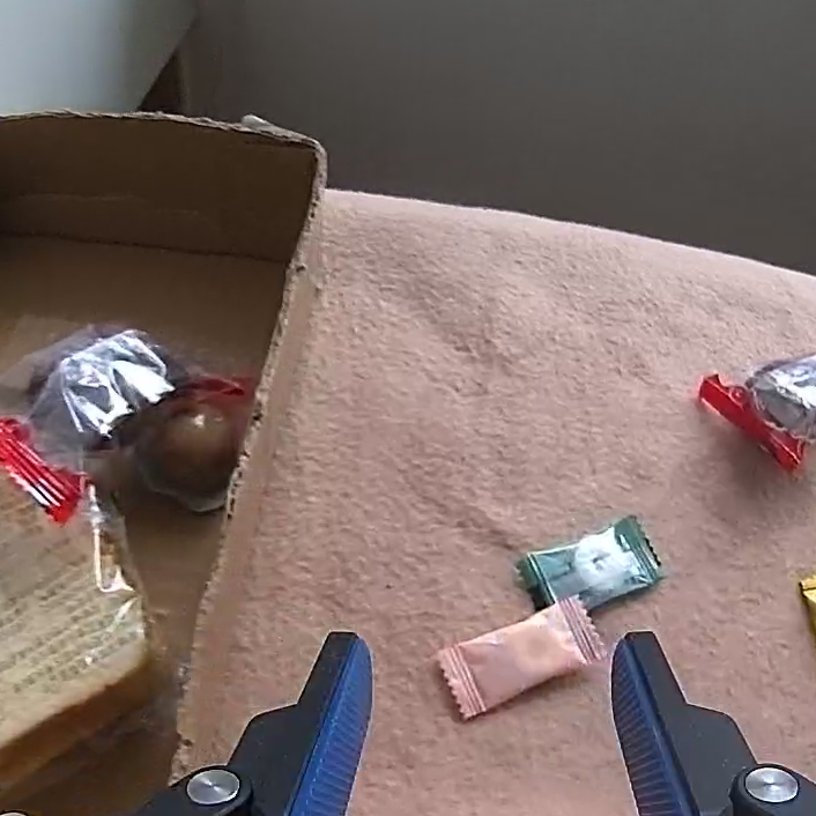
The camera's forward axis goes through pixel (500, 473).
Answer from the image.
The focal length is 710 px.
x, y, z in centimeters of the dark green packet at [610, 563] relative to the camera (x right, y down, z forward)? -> 3.9, 3.1, 23.0
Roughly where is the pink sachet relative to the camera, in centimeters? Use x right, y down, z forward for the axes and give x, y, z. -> 0.1, 5.9, 20.7
